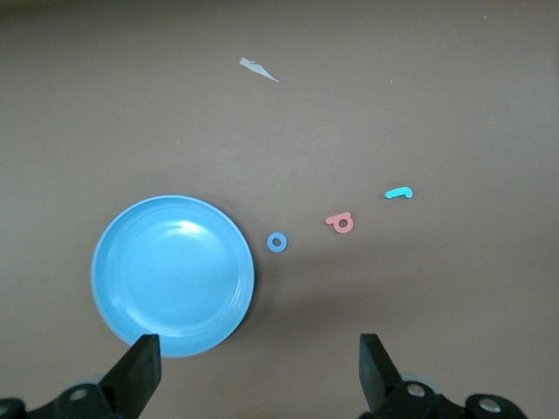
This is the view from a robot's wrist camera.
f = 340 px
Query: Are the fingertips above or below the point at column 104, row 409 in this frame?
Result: In the frame, the fingertips are above the point at column 104, row 409.
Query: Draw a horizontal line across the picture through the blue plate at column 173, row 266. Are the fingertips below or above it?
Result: The fingertips appear below the blue plate at column 173, row 266 in the picture.
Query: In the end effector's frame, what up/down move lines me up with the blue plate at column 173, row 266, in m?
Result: Move the gripper 0.028 m down.
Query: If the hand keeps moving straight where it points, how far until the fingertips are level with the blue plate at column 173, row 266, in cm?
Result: About 26.2 cm, forward only.
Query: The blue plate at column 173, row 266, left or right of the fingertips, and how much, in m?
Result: Looks like 0.128 m to the left.
